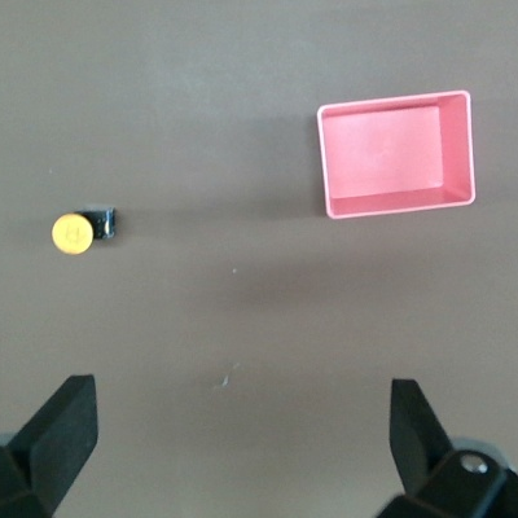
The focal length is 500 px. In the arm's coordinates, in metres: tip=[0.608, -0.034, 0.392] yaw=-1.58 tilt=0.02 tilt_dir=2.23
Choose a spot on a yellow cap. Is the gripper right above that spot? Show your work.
Yellow cap: pixel (73, 233)
Where the gripper would land: (273, 218)
Offset right in the picture ≈ -0.191 m
Offset up in the picture ≈ -0.002 m
Picture right, in the arm's axes = (cos(yaw), sin(yaw)) = (cos(-1.58), sin(-1.58)) = (-0.009, -1.000)
Picture up, in the arm's axes = (-sin(yaw), cos(yaw)) = (1.000, -0.009)
Move = offset right × picture right + offset up × picture up = -0.191 × (-0.009, -1.000) + (-0.002) × (1.000, -0.009) = (0.000, 0.191) m
Target = tip + move = (0.608, -0.034) + (0.000, 0.191) = (0.608, 0.157) m
Distance to move = √(0.000² + 0.191²) = 0.191 m
Lined up (within 0.02 m)? 0.191 ≥ 0.02, so no
